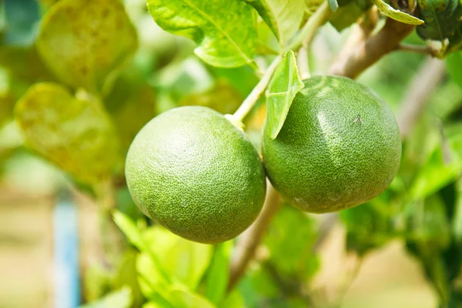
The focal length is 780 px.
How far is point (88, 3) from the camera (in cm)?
64.6
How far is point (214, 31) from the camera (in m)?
0.509
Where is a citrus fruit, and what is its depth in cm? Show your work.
Location: (196, 174)
Edges: (139, 131), (253, 220)
Size in pixels = sqrt((253 - 139)^2 + (220 - 131)^2) = 145 px
True size ≈ 9.1 cm
Depth = focal length * true size / size in pixels = 780 * 9.1 / 145 = 49.0 cm
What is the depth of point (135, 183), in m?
0.499
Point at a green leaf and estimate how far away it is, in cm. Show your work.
Location: (69, 132)
Edges: (24, 95), (115, 169)
Size in pixels = sqrt((115 - 24)^2 + (169 - 95)^2) = 117 px
True size ≈ 10.3 cm
Depth = focal length * true size / size in pixels = 780 * 10.3 / 117 = 68.7 cm
